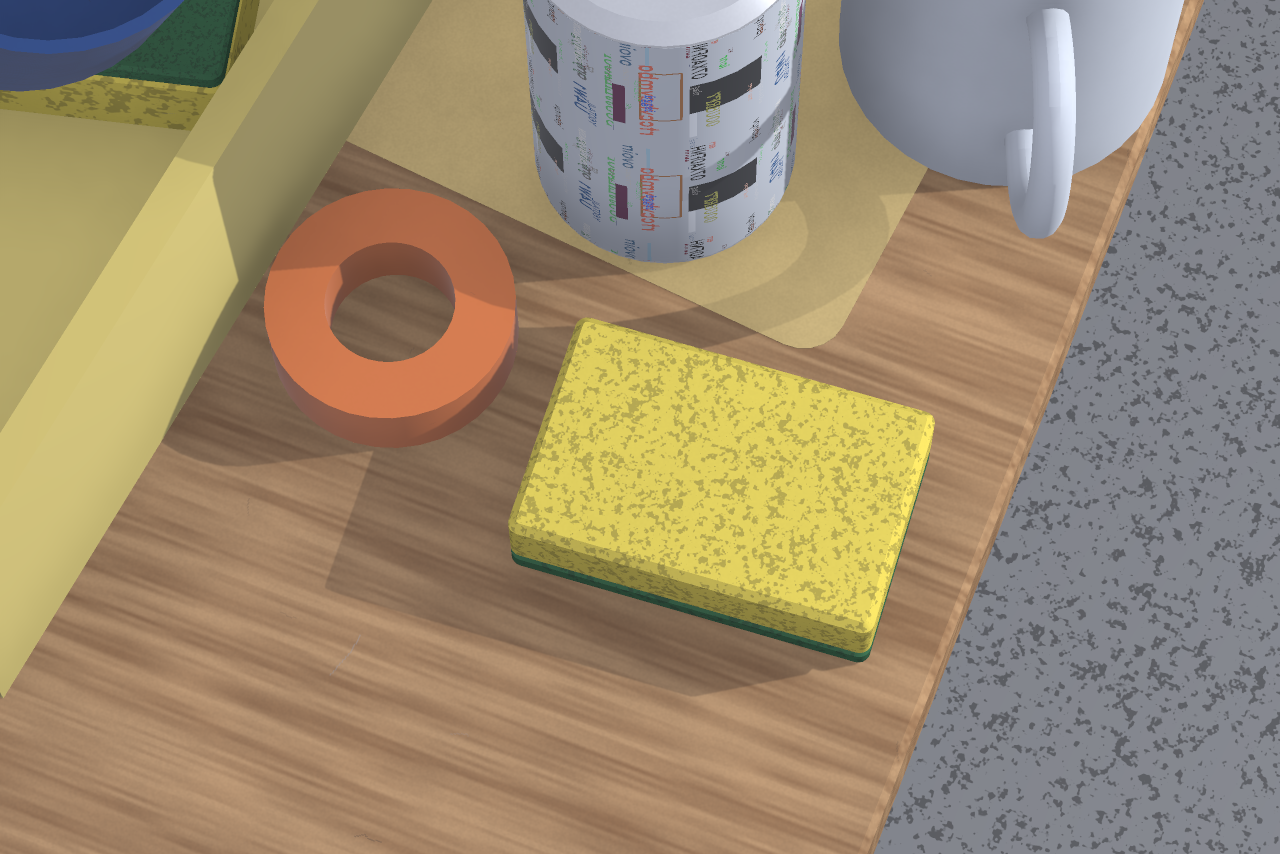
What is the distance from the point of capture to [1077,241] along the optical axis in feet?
3.089

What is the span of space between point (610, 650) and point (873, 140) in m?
0.152

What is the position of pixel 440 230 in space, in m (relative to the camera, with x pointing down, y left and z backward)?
(-0.048, 0.049, -0.923)

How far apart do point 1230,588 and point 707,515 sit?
93.1 cm

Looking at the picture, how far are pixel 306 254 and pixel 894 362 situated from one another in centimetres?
14.7

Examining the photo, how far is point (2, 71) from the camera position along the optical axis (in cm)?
86.6

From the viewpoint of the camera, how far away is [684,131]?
2.852ft

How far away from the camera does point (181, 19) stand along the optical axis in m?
0.927

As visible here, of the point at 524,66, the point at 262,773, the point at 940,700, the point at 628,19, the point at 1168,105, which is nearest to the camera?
the point at 628,19

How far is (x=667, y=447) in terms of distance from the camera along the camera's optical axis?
0.895 m

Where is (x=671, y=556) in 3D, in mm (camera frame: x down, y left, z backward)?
(30, -7, -884)

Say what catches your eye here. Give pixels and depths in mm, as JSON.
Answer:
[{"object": "mug", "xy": [988, 79], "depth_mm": 897}]

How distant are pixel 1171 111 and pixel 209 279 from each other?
1.048 metres

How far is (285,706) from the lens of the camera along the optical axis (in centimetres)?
89.7

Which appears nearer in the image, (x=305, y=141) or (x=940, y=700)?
(x=305, y=141)

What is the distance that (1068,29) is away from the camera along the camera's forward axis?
860 mm

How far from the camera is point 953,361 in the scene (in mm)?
929

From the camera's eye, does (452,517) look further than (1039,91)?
Yes
